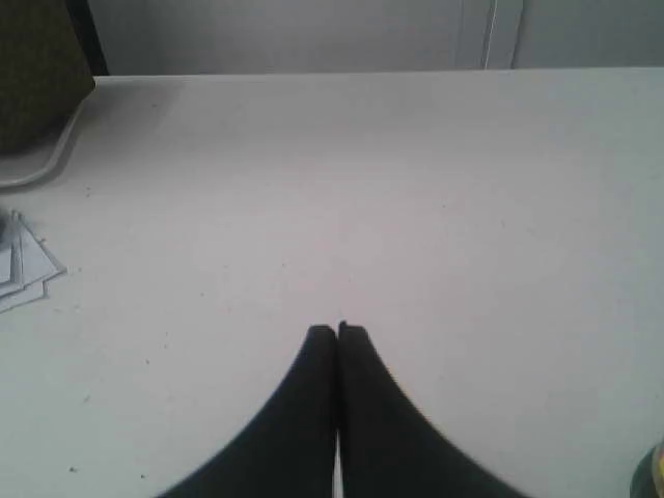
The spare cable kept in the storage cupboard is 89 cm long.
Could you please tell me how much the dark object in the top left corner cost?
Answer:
Sorry, the photo can't tell me that.
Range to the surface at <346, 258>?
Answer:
From where the picture was taken, the surface at <346, 258> is about 38.9 cm away.
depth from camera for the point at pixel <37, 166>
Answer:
By my estimate, the point at pixel <37, 166> is 50.6 cm from the camera.
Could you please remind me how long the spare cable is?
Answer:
The spare cable is 89 cm long.
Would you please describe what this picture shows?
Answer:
It shows a dark gripper above a pale, speckled surface, with a dark object and some flat pale pieces at the left edge and part of a rounded object in the bottom right corner.
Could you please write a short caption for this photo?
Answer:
A dark gripper reaches over a mostly bare, pale surface.
